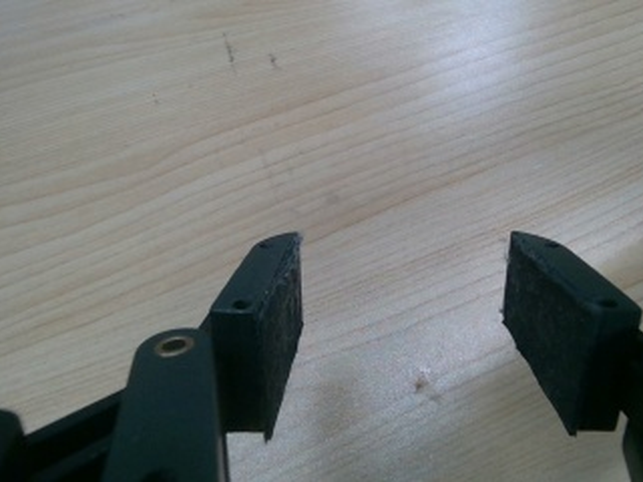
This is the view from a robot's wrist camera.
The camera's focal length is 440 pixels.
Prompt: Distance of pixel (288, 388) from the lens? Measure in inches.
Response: 5.6 inches

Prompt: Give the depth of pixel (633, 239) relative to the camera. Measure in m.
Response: 0.150 metres

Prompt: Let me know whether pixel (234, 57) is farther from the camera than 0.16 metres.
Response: Yes

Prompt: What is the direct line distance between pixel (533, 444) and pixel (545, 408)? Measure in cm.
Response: 1.1 centimetres

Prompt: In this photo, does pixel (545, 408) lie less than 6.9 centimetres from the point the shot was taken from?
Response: No

